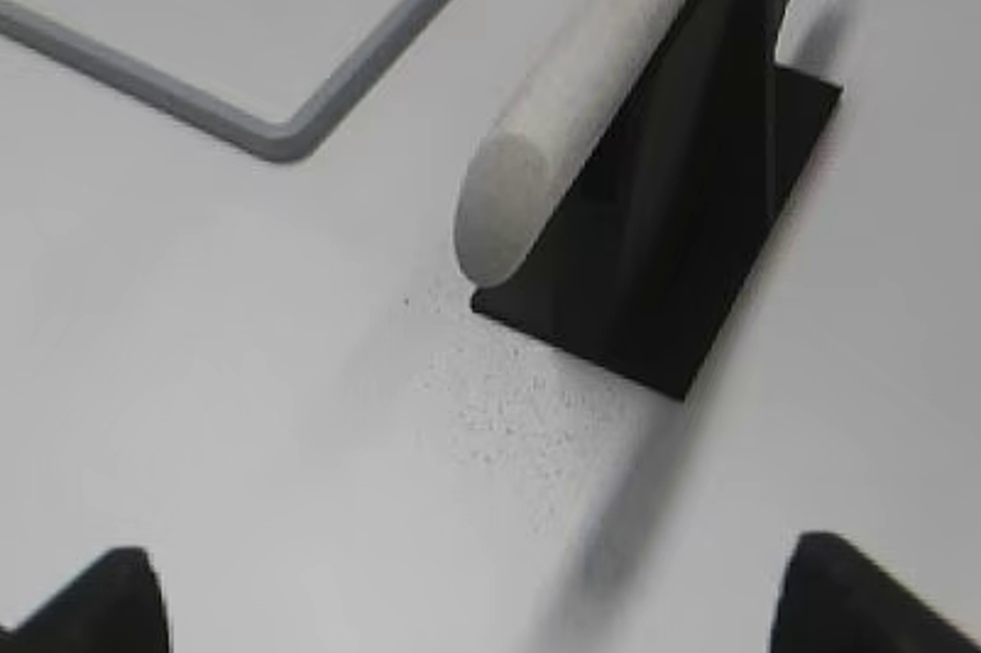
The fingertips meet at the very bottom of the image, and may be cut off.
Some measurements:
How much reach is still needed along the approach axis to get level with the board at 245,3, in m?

0.395

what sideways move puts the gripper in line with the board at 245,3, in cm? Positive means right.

-8.4

